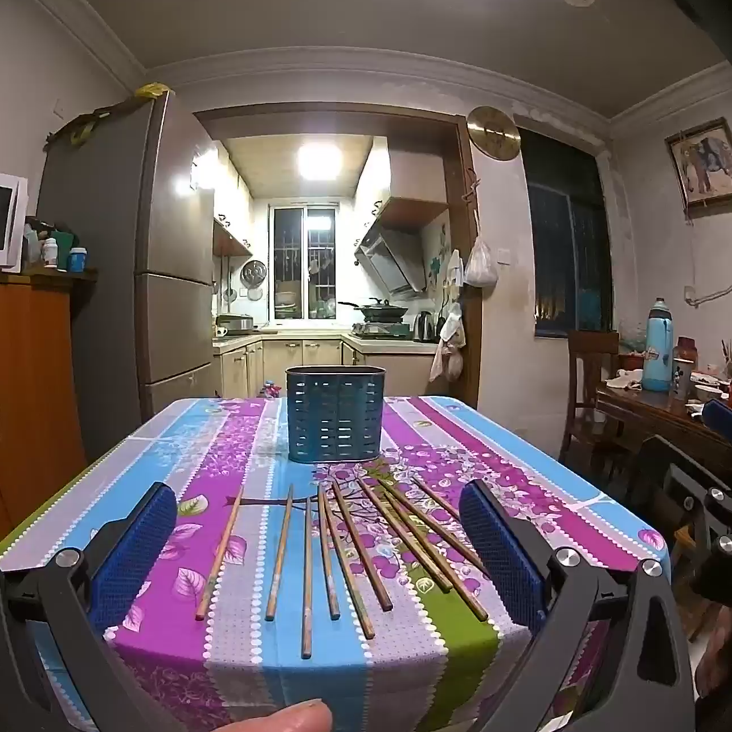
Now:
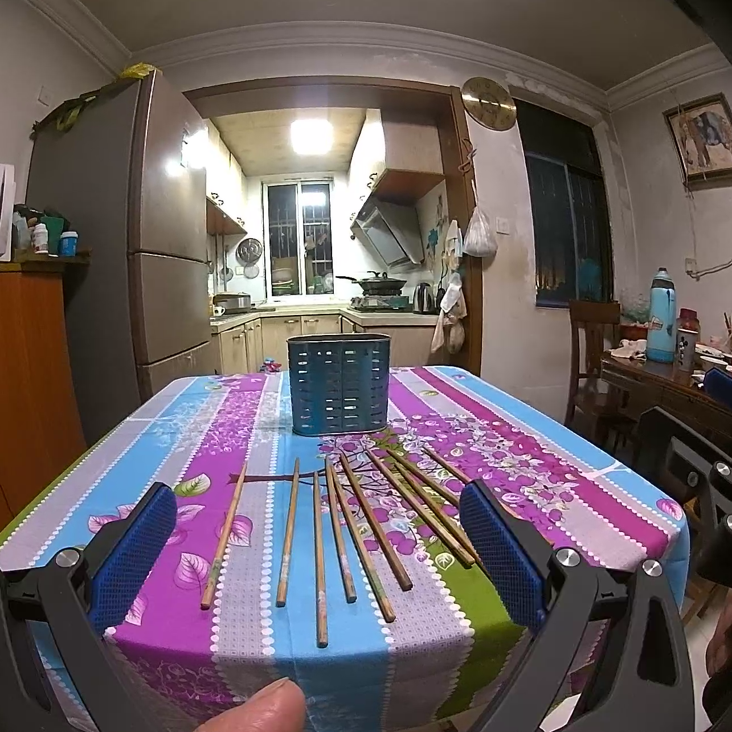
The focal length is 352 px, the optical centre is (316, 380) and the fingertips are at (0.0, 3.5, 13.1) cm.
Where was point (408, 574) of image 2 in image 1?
[389, 596]
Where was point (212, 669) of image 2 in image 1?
[203, 675]
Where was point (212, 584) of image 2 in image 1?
[207, 598]
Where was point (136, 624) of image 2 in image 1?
[134, 630]
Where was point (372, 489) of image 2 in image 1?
[361, 516]
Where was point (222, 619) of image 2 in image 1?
[215, 629]
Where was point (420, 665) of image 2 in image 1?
[397, 679]
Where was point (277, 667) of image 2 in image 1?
[264, 675]
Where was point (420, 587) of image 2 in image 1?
[400, 608]
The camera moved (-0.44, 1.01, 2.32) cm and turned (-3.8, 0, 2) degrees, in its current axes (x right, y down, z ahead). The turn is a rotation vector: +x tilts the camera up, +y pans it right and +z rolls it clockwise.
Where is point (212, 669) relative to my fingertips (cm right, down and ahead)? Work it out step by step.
Match in image 1: (203, 675)
Lens distortion: too large to triangulate
Depth ~ 16.8 cm
Right of the camera ~ -7.0 cm
Down from the camera ~ 19.3 cm
Offset = (right, down, depth) - fingertips = (-7.0, 19.3, 16.8) - (0.0, 3.5, 13.1) = (-7.0, 15.8, 3.7) cm
Between the fingers? no
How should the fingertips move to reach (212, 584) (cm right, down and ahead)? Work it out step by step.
Match in image 1: (207, 598)
Lens distortion: too large to triangulate
Depth ~ 23.3 cm
Right of the camera ~ -8.1 cm
Down from the camera ~ 15.9 cm
Offset = (right, down, depth) - fingertips = (-8.1, 15.9, 23.3) - (0.0, 3.5, 13.1) = (-8.1, 12.4, 10.2) cm
Between the fingers? no
